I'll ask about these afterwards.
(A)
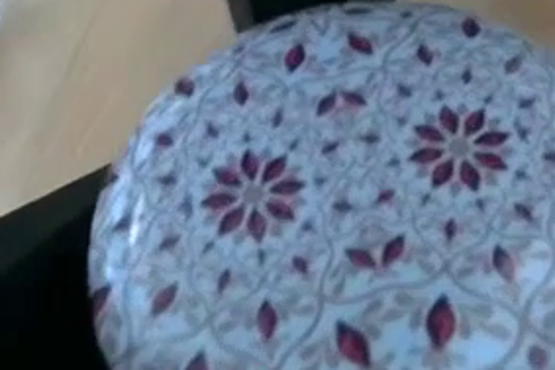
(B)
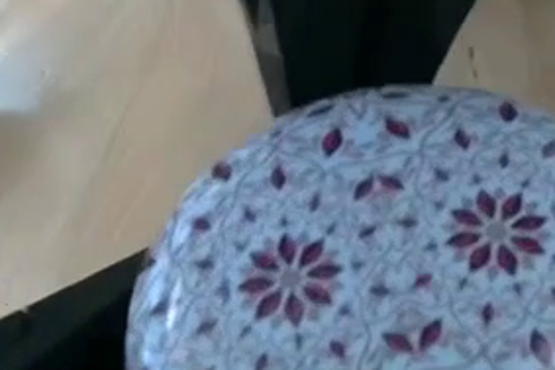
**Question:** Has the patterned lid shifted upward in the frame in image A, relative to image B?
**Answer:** Yes

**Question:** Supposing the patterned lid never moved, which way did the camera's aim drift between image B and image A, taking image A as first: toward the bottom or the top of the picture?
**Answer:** The top

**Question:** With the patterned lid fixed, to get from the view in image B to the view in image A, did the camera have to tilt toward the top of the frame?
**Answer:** No

